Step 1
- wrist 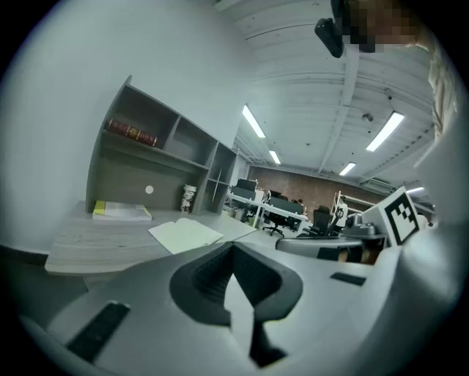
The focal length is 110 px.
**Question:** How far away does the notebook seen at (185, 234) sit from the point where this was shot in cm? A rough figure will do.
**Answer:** 43 centimeters

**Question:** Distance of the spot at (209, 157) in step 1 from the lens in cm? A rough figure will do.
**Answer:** 74 centimeters

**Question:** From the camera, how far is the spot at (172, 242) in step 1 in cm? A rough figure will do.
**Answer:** 35 centimeters

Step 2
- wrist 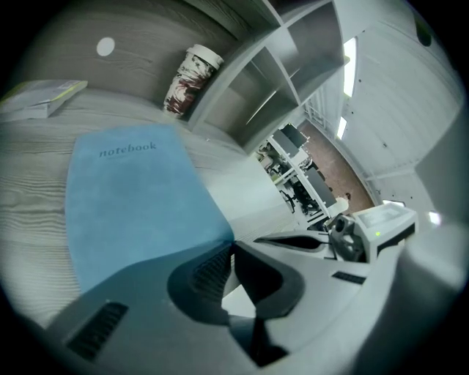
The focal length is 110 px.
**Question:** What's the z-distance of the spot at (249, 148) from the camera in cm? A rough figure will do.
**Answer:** 44 centimeters

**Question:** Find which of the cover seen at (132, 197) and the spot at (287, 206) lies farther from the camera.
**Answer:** The spot at (287, 206)

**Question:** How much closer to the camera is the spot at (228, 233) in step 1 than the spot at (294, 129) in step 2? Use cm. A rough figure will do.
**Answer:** 154 centimeters

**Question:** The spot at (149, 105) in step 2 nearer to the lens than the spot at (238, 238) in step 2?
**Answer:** No

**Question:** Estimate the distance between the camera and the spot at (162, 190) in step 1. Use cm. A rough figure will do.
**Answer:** 63 centimeters

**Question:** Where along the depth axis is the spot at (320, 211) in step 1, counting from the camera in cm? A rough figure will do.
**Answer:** 230 centimeters

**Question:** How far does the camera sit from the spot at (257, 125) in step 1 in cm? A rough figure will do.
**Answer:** 234 centimeters

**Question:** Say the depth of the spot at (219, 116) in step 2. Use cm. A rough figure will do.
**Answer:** 38 centimeters

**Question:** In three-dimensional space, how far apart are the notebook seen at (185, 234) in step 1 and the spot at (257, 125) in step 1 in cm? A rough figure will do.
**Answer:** 262 centimeters

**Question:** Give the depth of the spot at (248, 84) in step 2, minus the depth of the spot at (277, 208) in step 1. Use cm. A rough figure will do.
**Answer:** -227 centimeters

